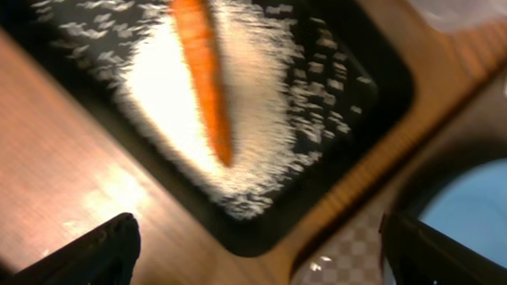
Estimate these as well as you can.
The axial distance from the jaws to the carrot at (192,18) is 14 centimeters.
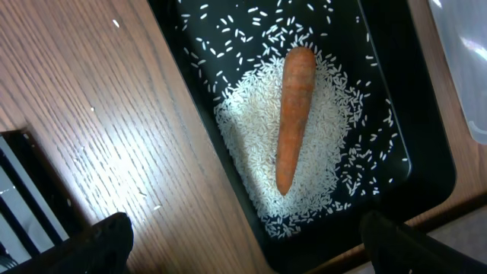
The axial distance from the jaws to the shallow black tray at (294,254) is 9 centimeters.
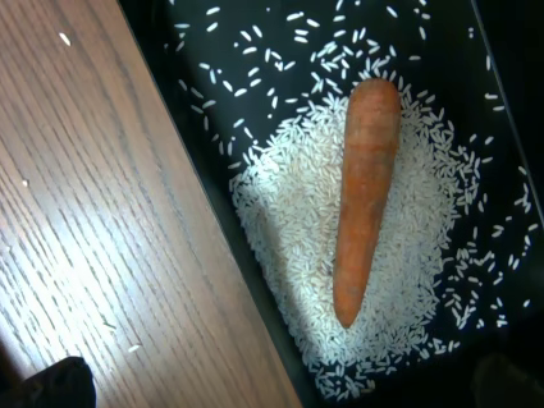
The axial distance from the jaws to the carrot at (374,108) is 14 centimeters.
